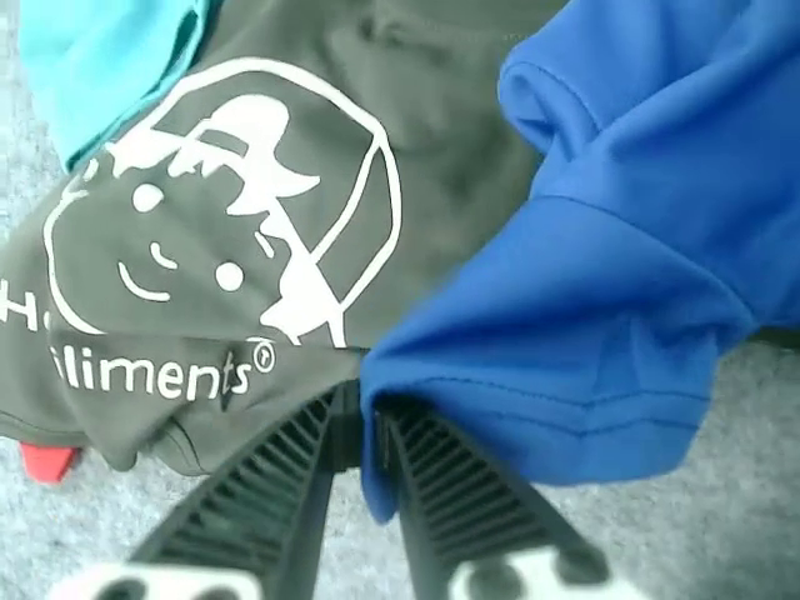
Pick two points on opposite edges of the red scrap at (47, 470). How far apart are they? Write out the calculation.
Real span: about 1.9 cm
Opposite edges: (46, 484), (50, 447)
Span in pixels = sqrt((50 - 46)^2 + (484 - 447)^2) = 37 px
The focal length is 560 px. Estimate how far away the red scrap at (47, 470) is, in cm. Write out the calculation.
Depth = focal length * real span / span in pixels = 560 * 1.9 / 37 = 28.8 cm
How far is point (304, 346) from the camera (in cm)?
21.0
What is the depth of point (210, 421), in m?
0.236
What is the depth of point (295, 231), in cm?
19.4
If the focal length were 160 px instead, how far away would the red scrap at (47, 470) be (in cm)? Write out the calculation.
Depth = focal length * real span / span in pixels = 160 * 1.9 / 37 = 8.2 cm
